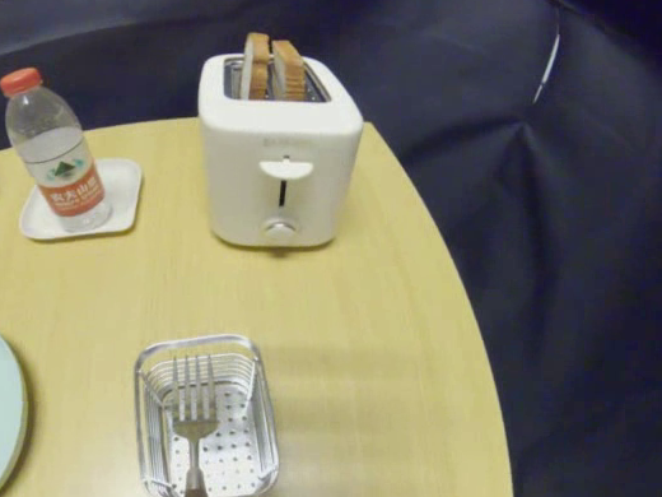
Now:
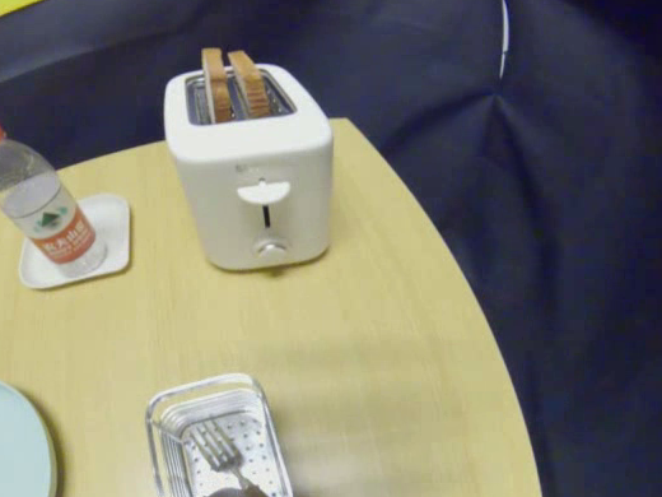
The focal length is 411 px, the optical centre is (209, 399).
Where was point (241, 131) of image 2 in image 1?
[273, 110]
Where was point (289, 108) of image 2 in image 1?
[323, 98]
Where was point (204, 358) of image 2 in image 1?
[195, 327]
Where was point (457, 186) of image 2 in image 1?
[467, 205]
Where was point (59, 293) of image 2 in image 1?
[56, 246]
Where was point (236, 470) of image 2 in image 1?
[215, 441]
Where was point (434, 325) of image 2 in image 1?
[429, 326]
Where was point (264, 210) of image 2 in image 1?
[281, 188]
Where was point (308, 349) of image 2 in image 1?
[302, 332]
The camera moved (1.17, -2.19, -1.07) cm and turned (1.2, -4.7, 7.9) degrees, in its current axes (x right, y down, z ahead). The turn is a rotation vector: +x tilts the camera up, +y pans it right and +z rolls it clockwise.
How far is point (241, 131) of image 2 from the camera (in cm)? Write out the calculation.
Match in image 1: (273, 110)
Lens distortion: too large to triangulate
Depth by eye: about 24.1 cm
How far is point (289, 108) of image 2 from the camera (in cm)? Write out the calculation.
Match in image 1: (323, 98)
Lens distortion: too large to triangulate
Depth by eye: about 24.7 cm
